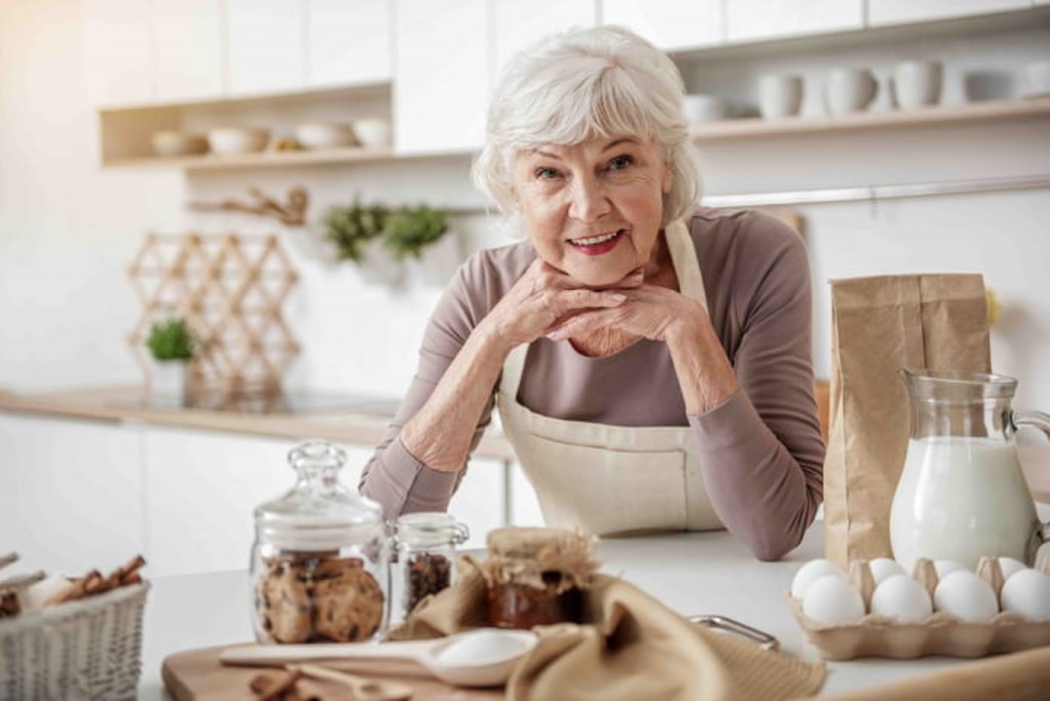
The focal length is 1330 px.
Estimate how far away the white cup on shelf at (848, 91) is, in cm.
298.2
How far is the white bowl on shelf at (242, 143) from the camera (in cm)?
410.9
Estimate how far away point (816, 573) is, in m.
1.191
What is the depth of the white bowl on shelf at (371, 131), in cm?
378.3
